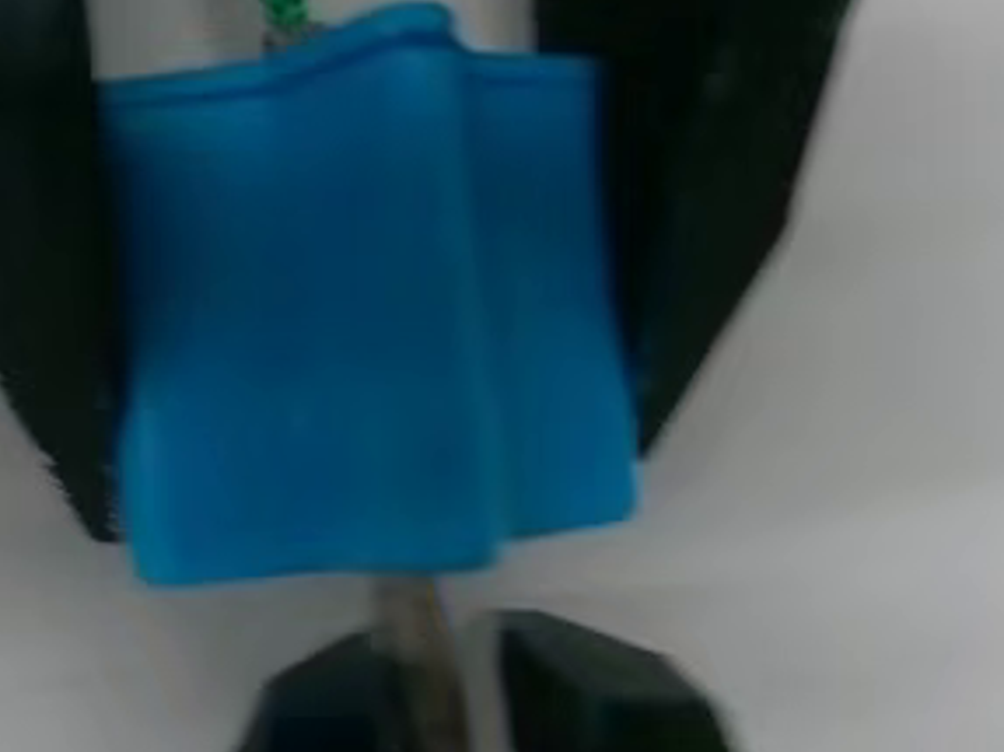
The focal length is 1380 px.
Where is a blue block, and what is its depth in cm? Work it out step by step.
Position in the image: (365, 243)
Opposite edges: (357, 21), (382, 566)
Apparent size = √((382 − 357)² + (566 − 21)²) = 546 px
True size ≈ 3.0 cm
Distance = focal length × true size / apparent size = 1380 × 3.0 / 546 = 7.6 cm
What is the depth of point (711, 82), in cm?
7.5
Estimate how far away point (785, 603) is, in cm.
10.4
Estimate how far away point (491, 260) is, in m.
0.08
